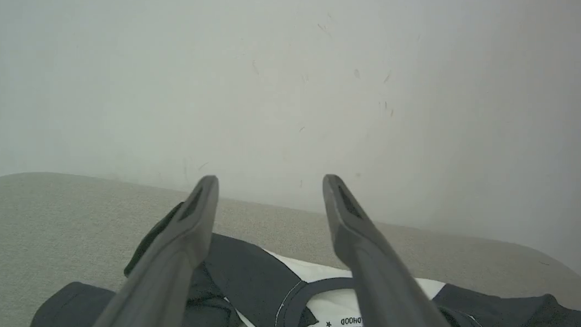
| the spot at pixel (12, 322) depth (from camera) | 0.206 m |
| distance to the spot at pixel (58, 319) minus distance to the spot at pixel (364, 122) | -0.376 m |
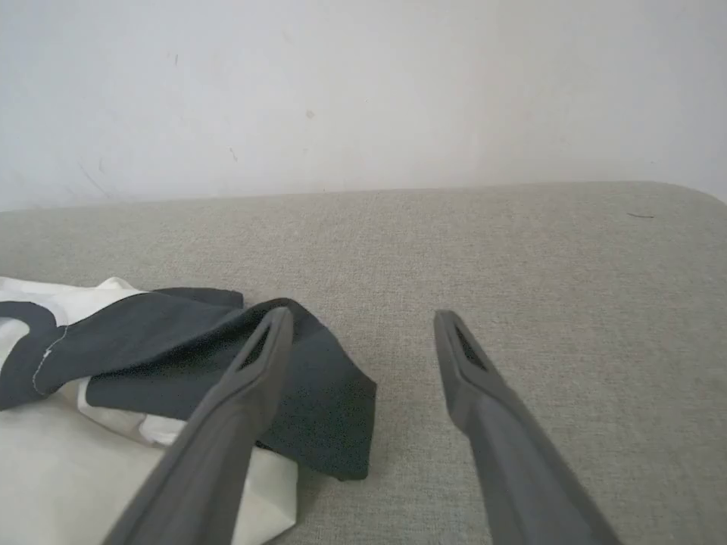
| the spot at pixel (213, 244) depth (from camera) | 0.342 m |
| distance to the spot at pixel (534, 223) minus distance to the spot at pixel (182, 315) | 0.124 m |
